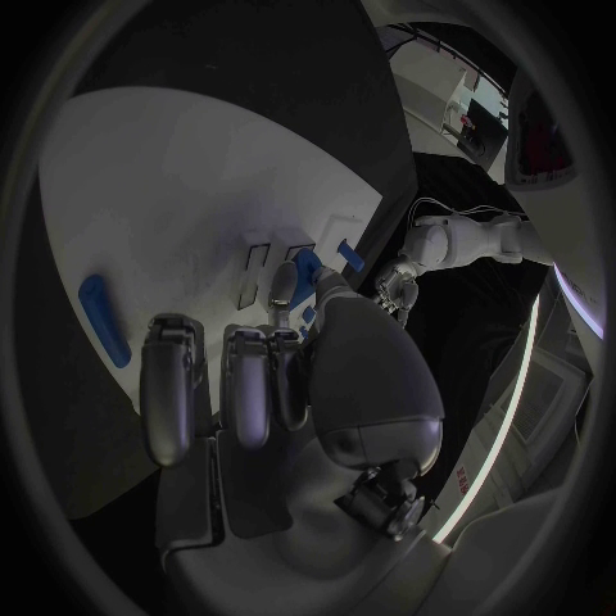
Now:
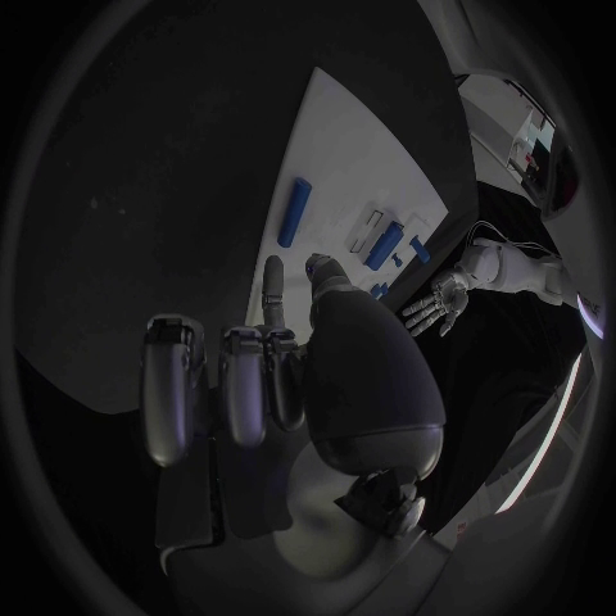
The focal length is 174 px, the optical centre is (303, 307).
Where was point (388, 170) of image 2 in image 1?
[256, 183]
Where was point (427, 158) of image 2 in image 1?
[334, 139]
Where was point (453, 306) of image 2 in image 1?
[403, 301]
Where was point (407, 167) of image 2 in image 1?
[296, 164]
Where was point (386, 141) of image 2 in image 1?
[231, 140]
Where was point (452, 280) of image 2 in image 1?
[397, 275]
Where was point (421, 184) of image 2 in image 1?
[332, 179]
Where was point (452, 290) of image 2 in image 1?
[399, 284]
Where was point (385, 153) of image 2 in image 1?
[237, 160]
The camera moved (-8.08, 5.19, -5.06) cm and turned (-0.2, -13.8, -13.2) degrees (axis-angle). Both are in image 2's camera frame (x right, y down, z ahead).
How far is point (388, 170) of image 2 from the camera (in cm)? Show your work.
Same point in image 1: (256, 183)
Lens distortion: too large to triangulate
Estimated depth ≈ 14.9 cm
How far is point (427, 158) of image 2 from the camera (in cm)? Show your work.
Same point in image 1: (334, 139)
Lens distortion: too large to triangulate
Estimated depth ≈ 15.5 cm
